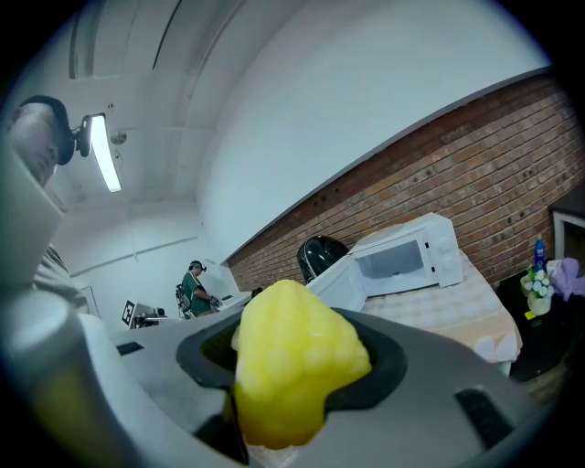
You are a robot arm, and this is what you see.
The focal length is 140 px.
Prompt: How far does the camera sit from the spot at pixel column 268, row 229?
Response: around 142.9 cm

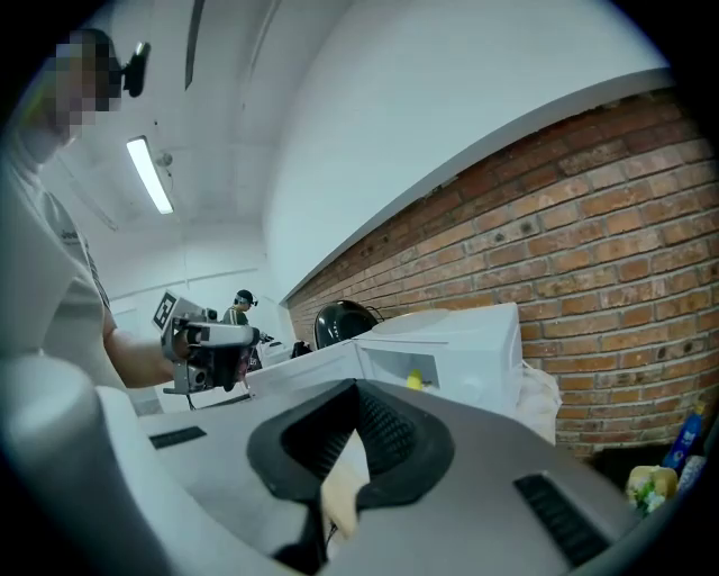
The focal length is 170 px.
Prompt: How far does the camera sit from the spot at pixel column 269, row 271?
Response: around 269.9 cm

